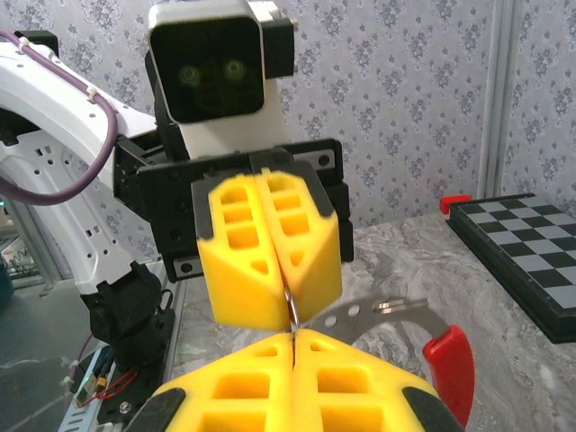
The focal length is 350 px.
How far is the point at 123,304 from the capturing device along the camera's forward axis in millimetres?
434

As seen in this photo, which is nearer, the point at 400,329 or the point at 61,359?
the point at 400,329

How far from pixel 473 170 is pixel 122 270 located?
78.8 cm

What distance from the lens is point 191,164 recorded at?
0.16 meters

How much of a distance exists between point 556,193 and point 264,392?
81.4cm

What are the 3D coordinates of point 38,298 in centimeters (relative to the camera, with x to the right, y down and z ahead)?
(-50.7, 16.6, 70.3)

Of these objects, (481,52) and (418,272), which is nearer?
(418,272)

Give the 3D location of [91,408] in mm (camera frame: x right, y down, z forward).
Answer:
(-254, 246, 447)

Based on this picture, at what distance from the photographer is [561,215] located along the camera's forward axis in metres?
0.63

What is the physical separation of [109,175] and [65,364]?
395 millimetres

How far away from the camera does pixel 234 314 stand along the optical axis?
12.0 centimetres

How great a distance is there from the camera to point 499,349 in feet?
1.45

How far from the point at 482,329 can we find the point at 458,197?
1.240 feet

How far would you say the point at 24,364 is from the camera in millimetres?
539

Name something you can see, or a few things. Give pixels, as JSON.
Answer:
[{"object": "red sleeve", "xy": [448, 362]}]

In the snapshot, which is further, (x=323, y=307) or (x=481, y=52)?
(x=481, y=52)

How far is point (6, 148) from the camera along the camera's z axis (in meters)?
0.36

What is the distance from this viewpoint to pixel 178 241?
0.576 feet
